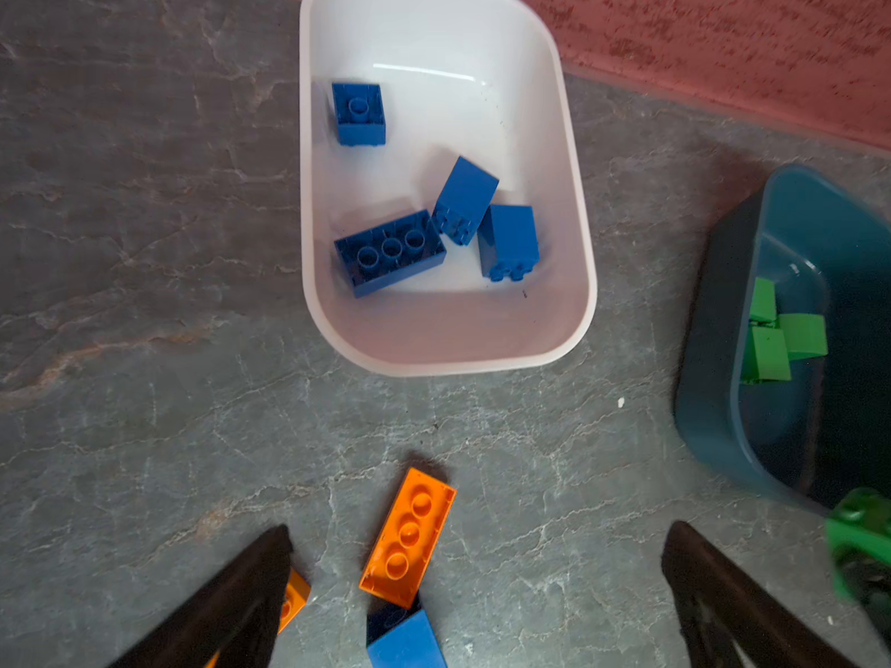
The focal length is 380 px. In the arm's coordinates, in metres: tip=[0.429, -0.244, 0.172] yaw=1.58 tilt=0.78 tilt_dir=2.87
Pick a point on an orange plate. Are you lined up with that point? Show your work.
Orange plate: at (415, 520)
Where the gripper would land, going straight down: (409, 488)
Offset right in the picture ≈ 0.005 m
Offset up in the picture ≈ -0.018 m
Picture right, in the arm's axes = (cos(yaw), sin(yaw)) = (cos(1.58), sin(1.58)) = (-0.009, 1.000)
Picture up, in the arm's axes = (-sin(yaw), cos(yaw)) = (-1.000, -0.009)
Move = offset right × picture right + offset up × picture up = 0.005 × (-0.009, 1.000) + (-0.018) × (-1.000, -0.009) = (0.018, 0.005) m
Goal = tip + move = (0.429, -0.244) + (0.018, 0.005) = (0.447, -0.239) m
Length of the move = √(0.018² + 0.005²) = 0.019 m
Lined up (within 0.02 m)? 0.019 < 0.02, so yes
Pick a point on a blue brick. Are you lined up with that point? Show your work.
Blue brick: at (389, 253)
Where the gripper would land, going straight down: (409, 488)
Offset right in the picture ≈ -0.021 m
Offset up in the picture ≈ 0.138 m
Picture right, in the arm's axes = (cos(yaw), sin(yaw)) = (cos(1.58), sin(1.58)) = (-0.009, 1.000)
Picture up, in the arm's axes = (-sin(yaw), cos(yaw)) = (-1.000, -0.009)
Move = offset right × picture right + offset up × picture up = -0.021 × (-0.009, 1.000) + 0.138 × (-1.000, -0.009) = (-0.138, -0.022) m
Goal = tip + move = (0.429, -0.244) + (-0.138, -0.022) = (0.291, -0.266) m
Length of the move = √((-0.138)² + (-0.022)²) = 0.140 m
Lined up (within 0.02 m)? 0.140 ≥ 0.02, so no
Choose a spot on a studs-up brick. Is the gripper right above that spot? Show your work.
Studs-up brick: at (505, 231)
Where the gripper would land, going straight down: (409, 488)
Offset right in the picture ≈ 0.053 m
Offset up in the picture ≈ 0.152 m
Picture right, in the arm's axes = (cos(yaw), sin(yaw)) = (cos(1.58), sin(1.58)) = (-0.009, 1.000)
Picture up, in the arm's axes = (-sin(yaw), cos(yaw)) = (-1.000, -0.009)
Move = offset right × picture right + offset up × picture up = 0.053 × (-0.009, 1.000) + 0.152 × (-1.000, -0.009) = (-0.152, 0.052) m
Goal = tip + move = (0.429, -0.244) + (-0.152, 0.052) = (0.277, -0.192) m
Length of the move = √((-0.152)² + 0.052²) = 0.161 m
Lined up (within 0.02 m)? 0.161 ≥ 0.02, so no
